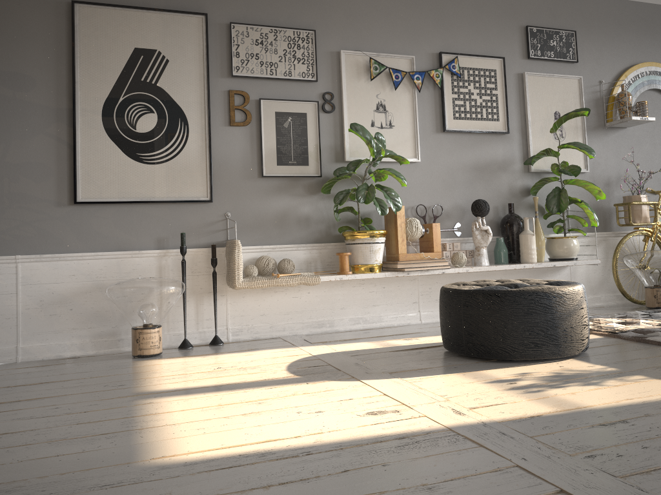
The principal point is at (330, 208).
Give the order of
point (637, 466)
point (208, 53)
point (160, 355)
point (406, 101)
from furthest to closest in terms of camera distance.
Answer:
point (406, 101) > point (208, 53) > point (160, 355) > point (637, 466)

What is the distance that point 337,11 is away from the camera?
4.07 metres

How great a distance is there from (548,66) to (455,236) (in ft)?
5.46

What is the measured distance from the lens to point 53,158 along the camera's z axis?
337cm

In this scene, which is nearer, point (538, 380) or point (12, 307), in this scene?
point (538, 380)

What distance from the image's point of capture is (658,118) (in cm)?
503

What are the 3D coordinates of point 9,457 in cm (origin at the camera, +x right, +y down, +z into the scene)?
(-93, 72, 166)

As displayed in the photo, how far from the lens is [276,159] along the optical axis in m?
3.81

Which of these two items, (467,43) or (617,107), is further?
(617,107)

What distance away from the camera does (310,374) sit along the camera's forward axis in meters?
2.56

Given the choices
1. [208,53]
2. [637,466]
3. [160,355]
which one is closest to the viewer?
[637,466]

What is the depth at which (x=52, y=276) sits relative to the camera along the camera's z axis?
10.9 ft

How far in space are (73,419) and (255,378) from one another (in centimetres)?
77

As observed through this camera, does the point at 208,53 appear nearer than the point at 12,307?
No

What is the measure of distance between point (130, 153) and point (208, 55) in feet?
2.67

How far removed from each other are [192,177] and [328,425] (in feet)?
7.14

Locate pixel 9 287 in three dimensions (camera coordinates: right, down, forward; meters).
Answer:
(-1.82, 0.45, 3.24)

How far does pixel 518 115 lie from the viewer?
4.52 metres

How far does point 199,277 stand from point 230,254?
0.28 metres

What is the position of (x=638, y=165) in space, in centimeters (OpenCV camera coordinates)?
(252, -35, 468)

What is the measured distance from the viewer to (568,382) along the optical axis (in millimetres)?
2237

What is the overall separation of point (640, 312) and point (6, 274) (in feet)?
13.4

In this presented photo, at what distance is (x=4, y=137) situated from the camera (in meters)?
3.29
